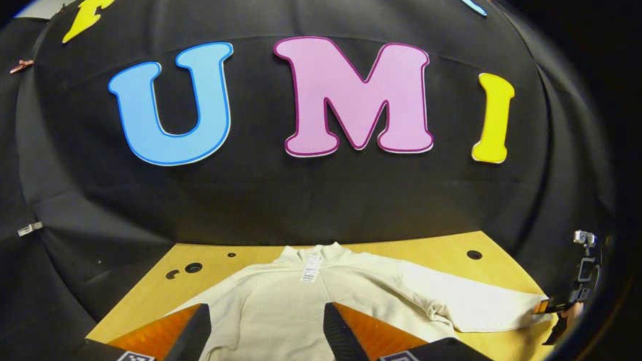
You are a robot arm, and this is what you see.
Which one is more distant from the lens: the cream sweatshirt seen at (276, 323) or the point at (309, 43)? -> the point at (309, 43)
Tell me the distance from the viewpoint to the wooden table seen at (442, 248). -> 63.4 centimetres
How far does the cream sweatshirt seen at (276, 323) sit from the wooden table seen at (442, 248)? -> 55.3 centimetres
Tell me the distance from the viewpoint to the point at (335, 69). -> 44.0 centimetres
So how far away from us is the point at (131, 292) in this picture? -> 37.7 centimetres
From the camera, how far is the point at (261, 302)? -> 39.9 centimetres
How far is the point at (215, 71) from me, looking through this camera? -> 41.2 centimetres
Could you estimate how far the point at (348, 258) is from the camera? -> 57.3 centimetres
